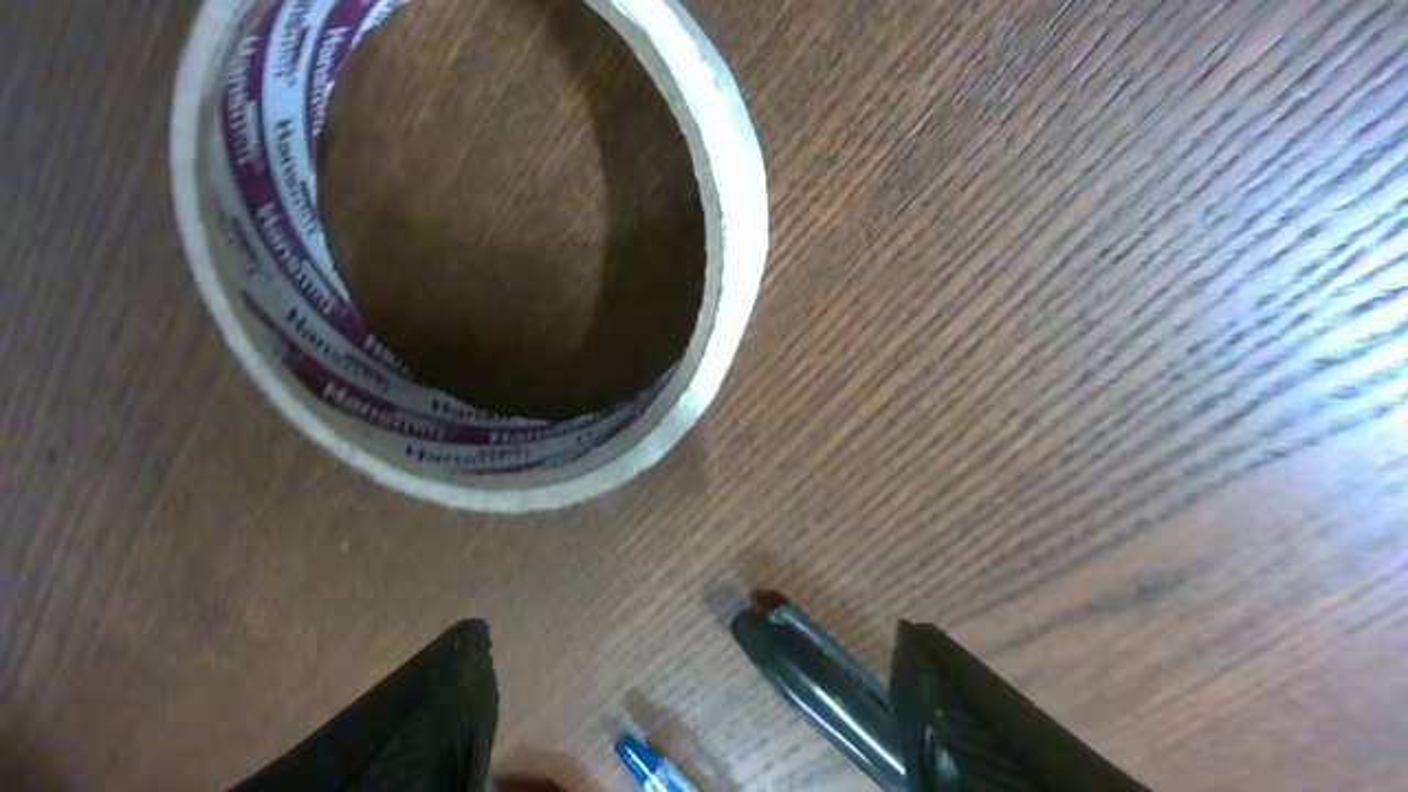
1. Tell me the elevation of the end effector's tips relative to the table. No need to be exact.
I'd estimate 5 centimetres.
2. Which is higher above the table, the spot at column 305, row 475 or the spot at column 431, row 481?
The spot at column 431, row 481 is higher.
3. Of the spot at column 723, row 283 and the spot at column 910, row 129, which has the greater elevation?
The spot at column 723, row 283 is higher.
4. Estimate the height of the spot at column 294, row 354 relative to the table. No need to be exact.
It's 2 centimetres up.
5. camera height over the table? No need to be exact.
It's 12 centimetres up.
